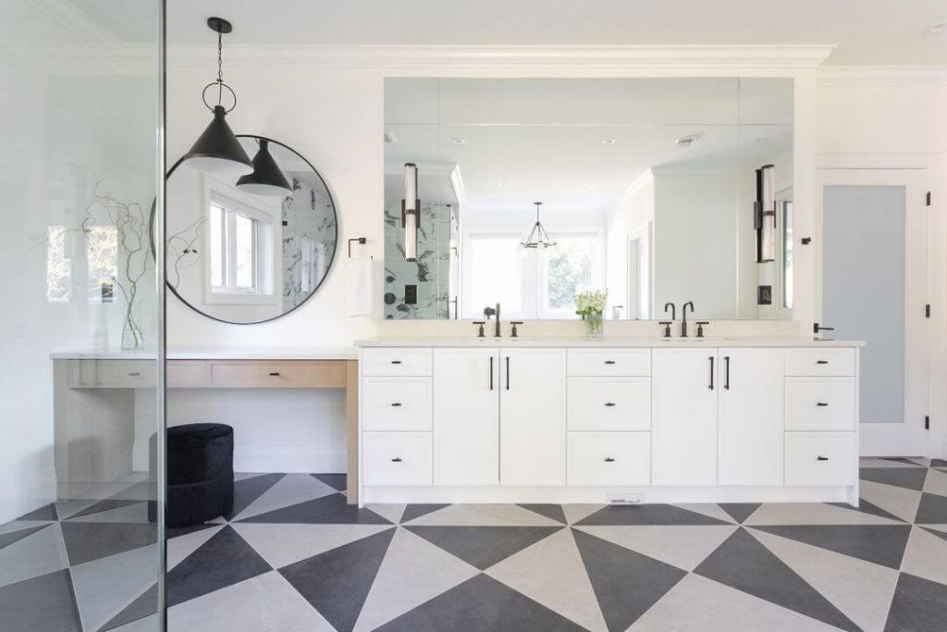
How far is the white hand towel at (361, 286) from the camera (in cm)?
292.8
